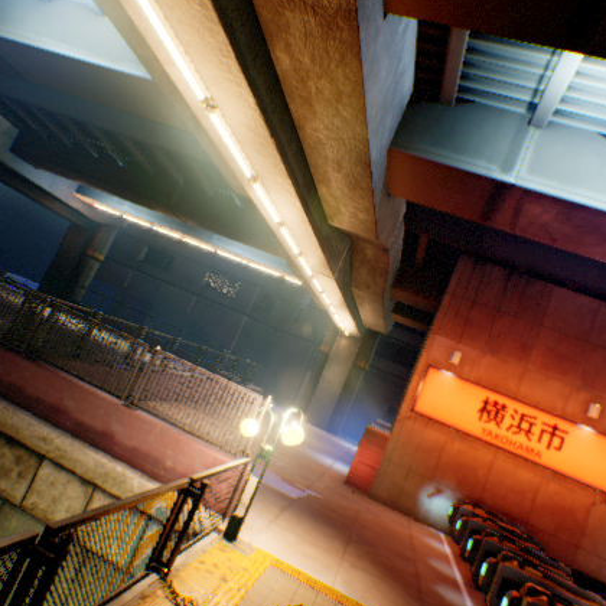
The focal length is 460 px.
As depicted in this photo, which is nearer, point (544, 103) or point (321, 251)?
point (544, 103)

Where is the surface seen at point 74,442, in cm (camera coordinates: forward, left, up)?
(854, 418, -255)

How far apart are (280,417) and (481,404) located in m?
13.4

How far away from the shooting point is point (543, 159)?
8669 mm

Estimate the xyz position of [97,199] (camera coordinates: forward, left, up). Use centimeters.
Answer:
(3043, 1340, 674)

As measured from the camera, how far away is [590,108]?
8.28 meters

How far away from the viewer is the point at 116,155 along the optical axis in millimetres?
23046

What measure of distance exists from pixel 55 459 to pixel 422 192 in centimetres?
921

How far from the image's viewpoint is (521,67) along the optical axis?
7.93 m

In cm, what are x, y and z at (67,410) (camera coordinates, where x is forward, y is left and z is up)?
(902, 455, -208)

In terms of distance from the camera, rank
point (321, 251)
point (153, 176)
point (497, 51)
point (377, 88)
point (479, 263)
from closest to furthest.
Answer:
point (377, 88) → point (497, 51) → point (321, 251) → point (479, 263) → point (153, 176)

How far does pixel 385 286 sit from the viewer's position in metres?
18.2

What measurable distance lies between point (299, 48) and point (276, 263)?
21.0m

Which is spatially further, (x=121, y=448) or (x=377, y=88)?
(x=121, y=448)

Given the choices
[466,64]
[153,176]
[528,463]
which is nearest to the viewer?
[466,64]

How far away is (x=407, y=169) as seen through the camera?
9.79m

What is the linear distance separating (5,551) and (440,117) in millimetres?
9463

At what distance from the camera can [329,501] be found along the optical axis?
1227 cm

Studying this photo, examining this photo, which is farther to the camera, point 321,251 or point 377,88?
point 321,251

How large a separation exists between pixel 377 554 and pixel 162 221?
80.1ft

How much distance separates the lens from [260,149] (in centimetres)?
827

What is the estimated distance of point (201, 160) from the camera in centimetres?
1920

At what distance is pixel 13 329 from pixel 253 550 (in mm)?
6655
